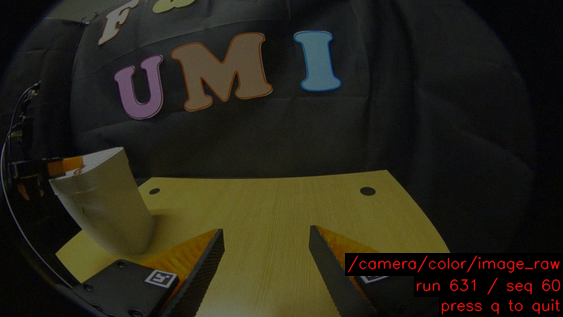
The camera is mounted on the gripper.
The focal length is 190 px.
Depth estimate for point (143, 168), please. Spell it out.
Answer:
seventy-three centimetres
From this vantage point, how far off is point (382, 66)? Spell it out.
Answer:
fifty-eight centimetres
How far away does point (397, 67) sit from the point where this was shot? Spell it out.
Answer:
fifty-eight centimetres
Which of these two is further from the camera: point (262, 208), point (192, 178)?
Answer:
point (192, 178)
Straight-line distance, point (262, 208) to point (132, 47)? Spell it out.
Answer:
ninety-two centimetres
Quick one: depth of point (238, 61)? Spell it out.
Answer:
fifty-nine centimetres
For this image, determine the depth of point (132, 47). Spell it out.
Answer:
forty-seven centimetres
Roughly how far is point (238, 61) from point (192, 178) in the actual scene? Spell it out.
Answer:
fifty-nine centimetres
